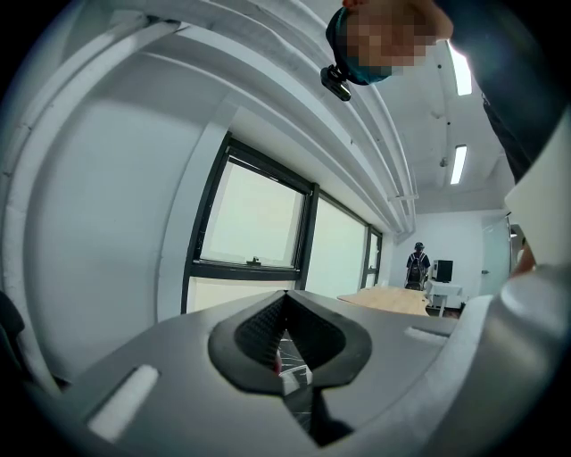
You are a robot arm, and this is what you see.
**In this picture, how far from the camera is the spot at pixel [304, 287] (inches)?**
46.0in

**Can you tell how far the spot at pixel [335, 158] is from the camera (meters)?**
1.121m

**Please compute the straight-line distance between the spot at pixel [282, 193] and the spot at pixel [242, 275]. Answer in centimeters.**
75.1cm

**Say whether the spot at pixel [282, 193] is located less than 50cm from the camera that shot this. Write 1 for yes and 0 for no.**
0

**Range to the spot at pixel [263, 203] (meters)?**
1.060m

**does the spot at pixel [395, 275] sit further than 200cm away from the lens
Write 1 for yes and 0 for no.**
1

